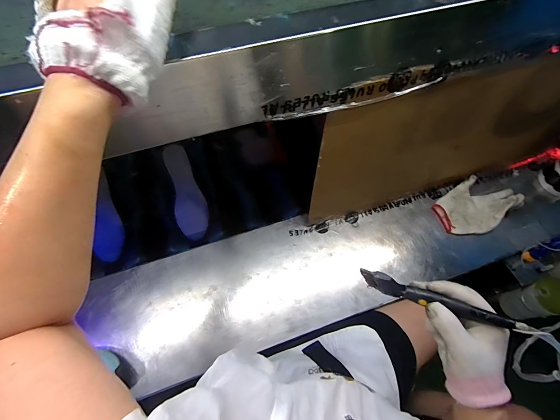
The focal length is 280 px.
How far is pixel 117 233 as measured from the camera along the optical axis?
24.54 inches

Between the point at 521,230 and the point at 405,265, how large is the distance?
0.282m

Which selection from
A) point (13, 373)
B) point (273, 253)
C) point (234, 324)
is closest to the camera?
point (13, 373)

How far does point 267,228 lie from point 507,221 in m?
0.535

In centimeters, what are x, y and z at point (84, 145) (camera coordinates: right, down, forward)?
(-14.1, -4.6, 20.3)

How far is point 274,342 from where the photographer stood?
530 mm

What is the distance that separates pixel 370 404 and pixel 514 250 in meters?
0.558

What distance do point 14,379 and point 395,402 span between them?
39.4cm

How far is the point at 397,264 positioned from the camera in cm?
59.3

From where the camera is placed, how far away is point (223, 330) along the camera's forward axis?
54.8 centimetres

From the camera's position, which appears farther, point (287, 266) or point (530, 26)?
point (287, 266)

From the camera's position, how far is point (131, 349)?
514mm

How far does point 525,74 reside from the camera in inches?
18.38

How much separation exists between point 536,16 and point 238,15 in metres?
0.393

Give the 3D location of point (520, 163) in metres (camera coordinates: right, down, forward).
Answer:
(0.607, -0.117, 0.708)

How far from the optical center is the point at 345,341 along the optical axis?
1.362 feet

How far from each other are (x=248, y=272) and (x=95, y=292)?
30.0 cm

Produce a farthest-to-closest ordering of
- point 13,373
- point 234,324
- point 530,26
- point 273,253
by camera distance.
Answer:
point 273,253
point 234,324
point 530,26
point 13,373

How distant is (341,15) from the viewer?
289 millimetres

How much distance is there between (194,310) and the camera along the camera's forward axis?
1.812 feet

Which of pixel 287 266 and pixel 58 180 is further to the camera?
pixel 287 266

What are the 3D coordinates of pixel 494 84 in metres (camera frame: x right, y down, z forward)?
(0.352, -0.206, 0.461)

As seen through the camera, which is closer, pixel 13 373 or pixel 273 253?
pixel 13 373
